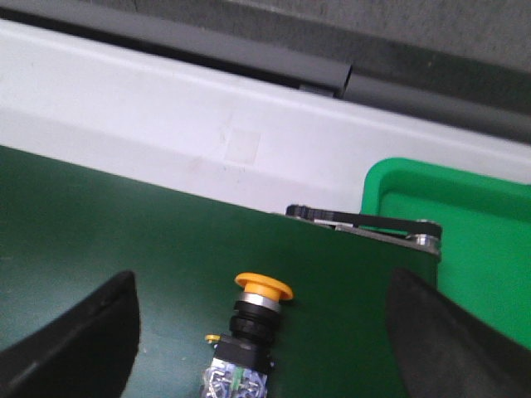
How much does the wrist need to advance for the fingertips to be even with the green bin at (473, 240) in centimetres? 23
Which side would I find the green bin at (473, 240) on relative to my fingers, left or right? right
